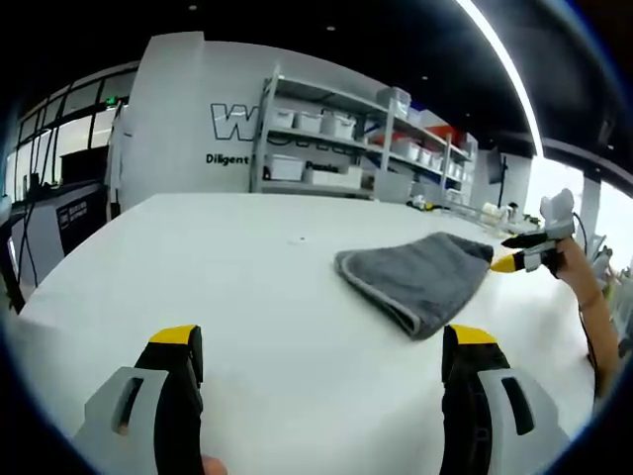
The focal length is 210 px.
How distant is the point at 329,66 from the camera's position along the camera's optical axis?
226.7 cm

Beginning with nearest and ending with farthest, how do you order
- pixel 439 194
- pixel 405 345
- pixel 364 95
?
pixel 405 345 → pixel 364 95 → pixel 439 194

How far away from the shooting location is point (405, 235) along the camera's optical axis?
0.553m

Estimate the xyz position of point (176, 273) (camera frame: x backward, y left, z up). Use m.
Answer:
(-0.220, 0.185, -0.046)

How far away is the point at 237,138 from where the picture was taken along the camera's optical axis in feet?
7.068

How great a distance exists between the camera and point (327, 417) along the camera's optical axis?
0.315ft

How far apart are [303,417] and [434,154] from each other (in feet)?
12.326

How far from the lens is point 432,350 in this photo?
0.157 m

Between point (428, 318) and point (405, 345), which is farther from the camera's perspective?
point (428, 318)

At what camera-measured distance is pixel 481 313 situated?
0.214m

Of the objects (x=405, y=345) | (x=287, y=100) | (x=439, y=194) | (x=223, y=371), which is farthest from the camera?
(x=439, y=194)

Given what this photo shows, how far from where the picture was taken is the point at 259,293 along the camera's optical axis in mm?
220

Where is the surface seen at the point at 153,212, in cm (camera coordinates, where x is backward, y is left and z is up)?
(-45.4, 47.4, 7.1)

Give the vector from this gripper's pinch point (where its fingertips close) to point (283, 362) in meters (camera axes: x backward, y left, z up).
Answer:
(-0.013, 0.026, -0.045)

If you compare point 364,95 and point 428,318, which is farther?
point 364,95

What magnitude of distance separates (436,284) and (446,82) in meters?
3.596

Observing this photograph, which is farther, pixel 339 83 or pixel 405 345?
pixel 339 83

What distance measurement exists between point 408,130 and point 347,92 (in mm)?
1121

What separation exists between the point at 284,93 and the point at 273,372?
2.740m

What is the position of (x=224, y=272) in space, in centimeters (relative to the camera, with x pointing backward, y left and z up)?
(-24.9, 12.5, -4.6)

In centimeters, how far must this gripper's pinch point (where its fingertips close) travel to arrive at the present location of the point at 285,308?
8.9

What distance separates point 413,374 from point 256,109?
2726 mm

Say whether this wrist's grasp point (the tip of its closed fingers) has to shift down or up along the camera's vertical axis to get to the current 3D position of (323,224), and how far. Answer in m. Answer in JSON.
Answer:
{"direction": "up", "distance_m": 0.085}

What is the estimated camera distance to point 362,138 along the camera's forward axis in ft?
8.534

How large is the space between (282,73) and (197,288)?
2876 millimetres

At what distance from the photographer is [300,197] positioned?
969mm

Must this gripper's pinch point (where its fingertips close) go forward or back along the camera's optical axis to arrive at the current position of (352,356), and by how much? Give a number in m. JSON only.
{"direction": "forward", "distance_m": 0.028}
